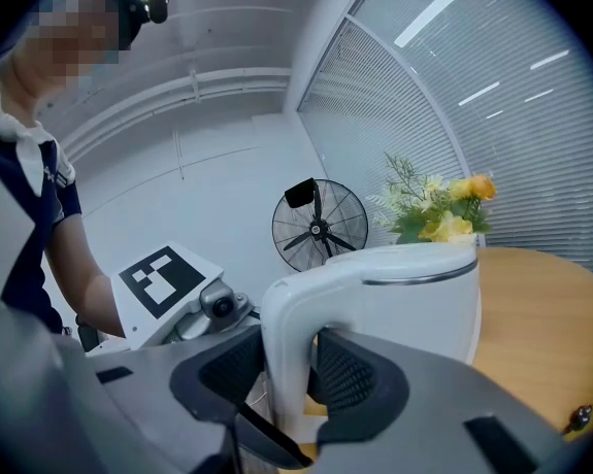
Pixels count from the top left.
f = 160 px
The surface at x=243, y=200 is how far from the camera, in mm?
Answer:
It's 1407 millimetres away.
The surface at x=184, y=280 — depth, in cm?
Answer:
Somewhere near 10 centimetres.
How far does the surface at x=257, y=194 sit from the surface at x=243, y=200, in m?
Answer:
I'd say 0.14 metres.
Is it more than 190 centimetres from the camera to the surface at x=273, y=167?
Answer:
No
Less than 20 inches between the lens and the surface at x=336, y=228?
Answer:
No
